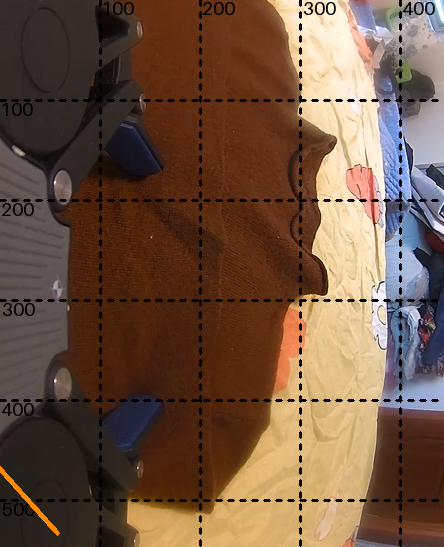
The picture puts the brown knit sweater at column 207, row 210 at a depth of 18.1 cm.
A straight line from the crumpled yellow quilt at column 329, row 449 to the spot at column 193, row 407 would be 22.4 cm long.
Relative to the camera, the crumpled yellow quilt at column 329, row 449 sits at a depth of 30.3 cm.
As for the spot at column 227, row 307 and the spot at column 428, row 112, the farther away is the spot at column 428, row 112.
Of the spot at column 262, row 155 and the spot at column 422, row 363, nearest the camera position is the spot at column 262, row 155.
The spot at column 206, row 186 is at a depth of 18.3 cm.
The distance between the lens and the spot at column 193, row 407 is 15.9 cm.
